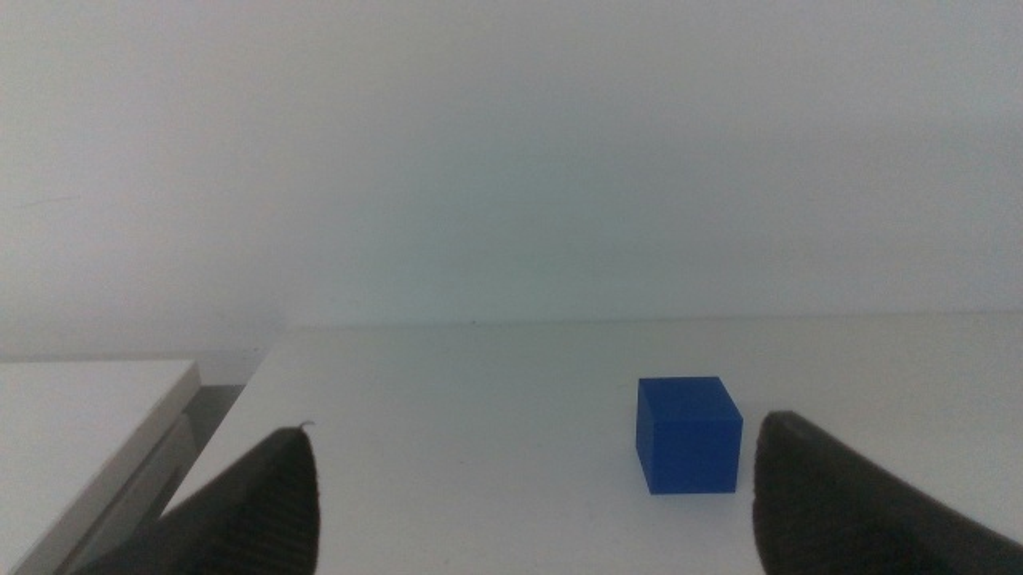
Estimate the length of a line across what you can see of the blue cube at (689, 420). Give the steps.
Real span ≈ 6.9 cm
Edges: (689, 377), (689, 492)
Span in the image = 492 - 377 = 115 px
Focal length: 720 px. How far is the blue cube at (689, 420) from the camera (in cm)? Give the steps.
Depth = focal length * real span / span in the image = 720 * 6.9 / 115 = 43.2 cm
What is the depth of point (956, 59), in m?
0.573
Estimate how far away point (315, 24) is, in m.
0.564
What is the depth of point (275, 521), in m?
0.101
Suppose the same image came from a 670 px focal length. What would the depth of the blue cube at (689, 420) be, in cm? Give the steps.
Depth = focal length * real span / span in the image = 670 * 6.9 / 115 = 40.2 cm
